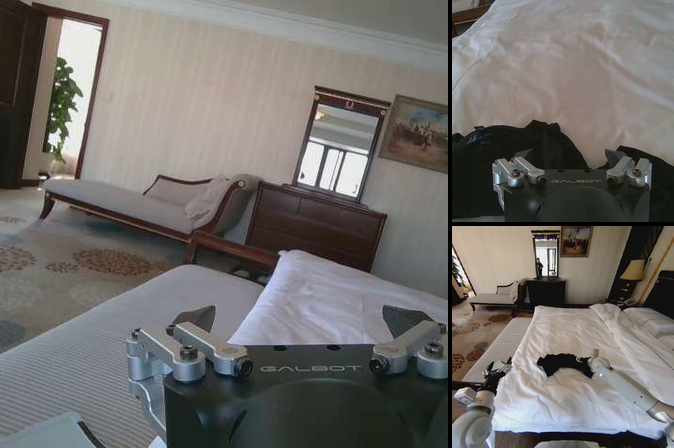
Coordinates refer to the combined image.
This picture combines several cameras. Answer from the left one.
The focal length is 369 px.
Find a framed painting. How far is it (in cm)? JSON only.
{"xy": [432, 136], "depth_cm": 348.7}
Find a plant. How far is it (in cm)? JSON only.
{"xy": [59, 106], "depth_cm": 471.8}
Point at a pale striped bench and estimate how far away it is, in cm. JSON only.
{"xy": [92, 337], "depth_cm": 96.3}
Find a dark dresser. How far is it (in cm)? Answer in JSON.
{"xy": [316, 225], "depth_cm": 327.2}
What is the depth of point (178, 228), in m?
3.21
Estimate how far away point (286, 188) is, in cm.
328.0
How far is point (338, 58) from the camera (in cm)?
355.8
